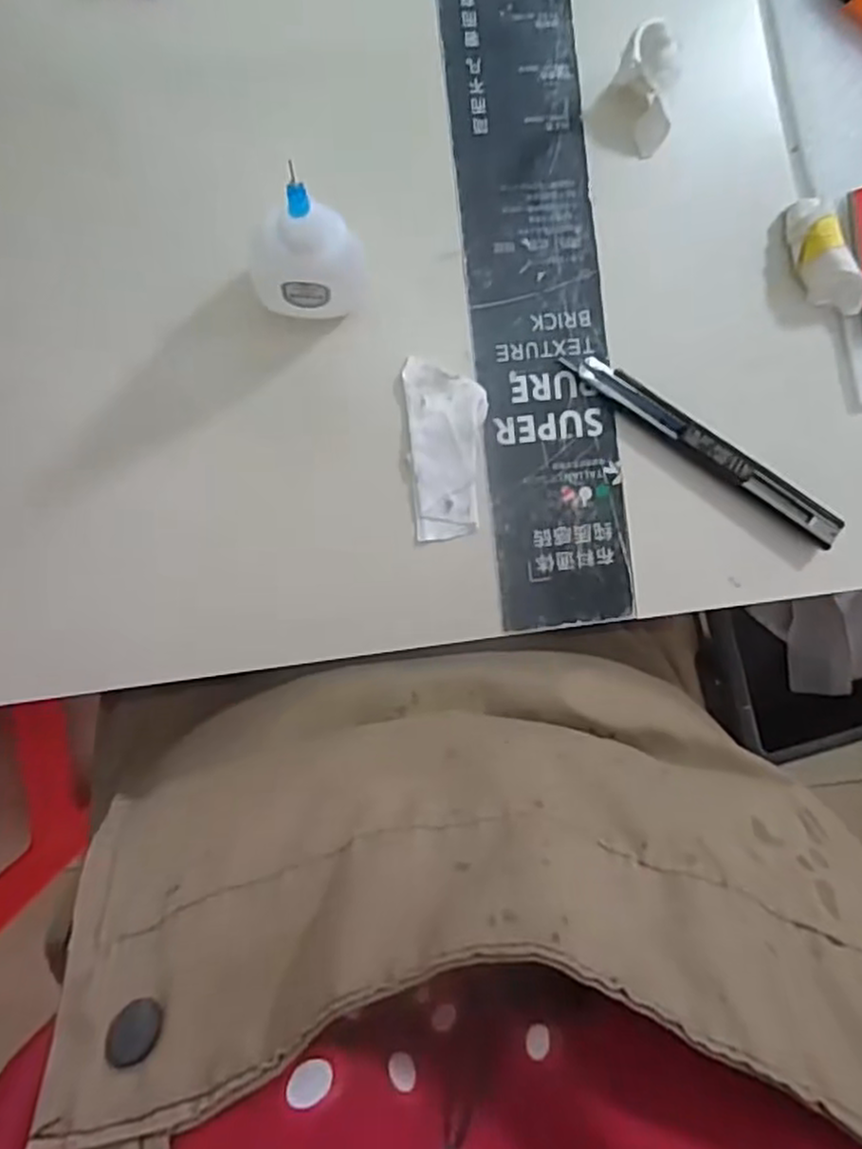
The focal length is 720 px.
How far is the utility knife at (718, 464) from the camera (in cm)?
31.3
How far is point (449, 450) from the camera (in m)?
0.299
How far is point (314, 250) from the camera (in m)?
0.244
